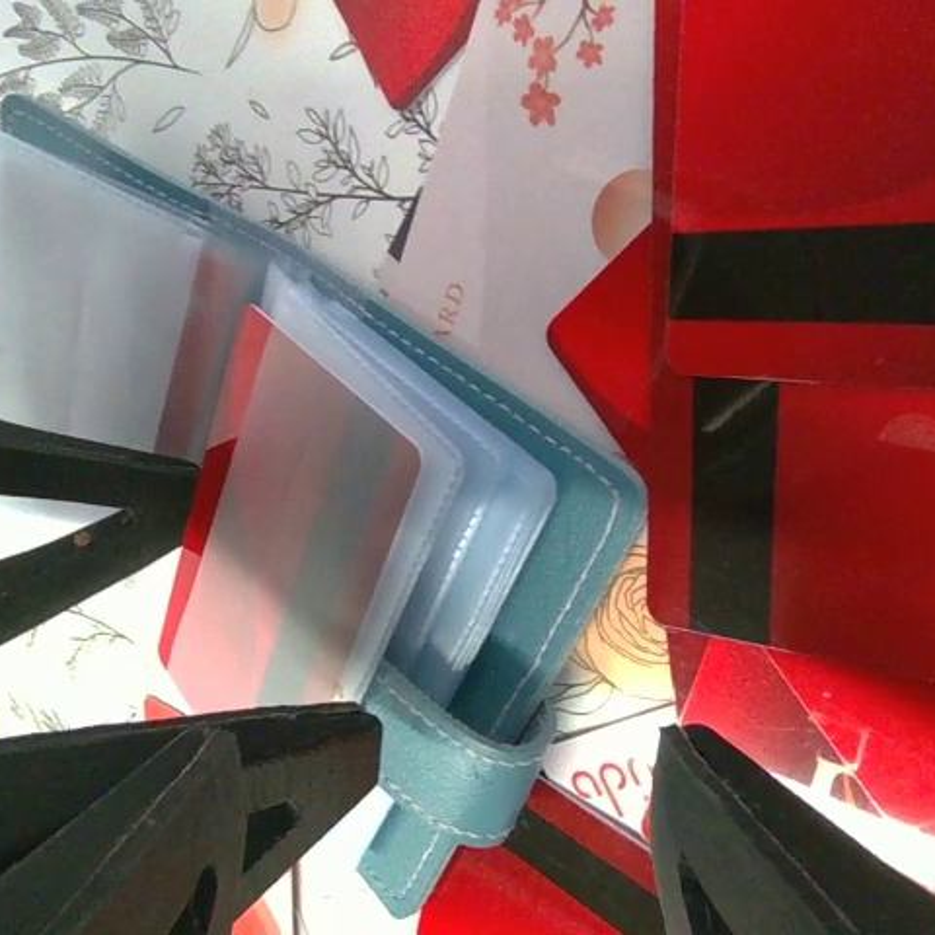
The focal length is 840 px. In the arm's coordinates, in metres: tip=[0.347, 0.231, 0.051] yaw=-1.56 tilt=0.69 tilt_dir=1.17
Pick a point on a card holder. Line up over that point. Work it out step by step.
Card holder: at (450, 774)
Where the gripper would land: (625, 655)
Offset right in the picture ≈ -0.019 m
Offset up in the picture ≈ -0.018 m
Picture right, in the arm's axes = (cos(yaw), sin(yaw)) = (cos(-1.56), sin(-1.56)) = (0.011, -1.000)
Picture up, in the arm's axes = (-sin(yaw), cos(yaw)) = (1.000, 0.011)
Move = offset right × picture right + offset up × picture up = -0.019 × (0.011, -1.000) + (-0.018) × (1.000, 0.011) = (-0.018, 0.019) m
Target = tip + move = (0.347, 0.231) + (-0.018, 0.019) = (0.329, 0.250) m
Length of the move = √((-0.018)² + 0.019²) = 0.026 m
Lined up to begin with (within 0.02 m)? 0.026 ≥ 0.02, so no
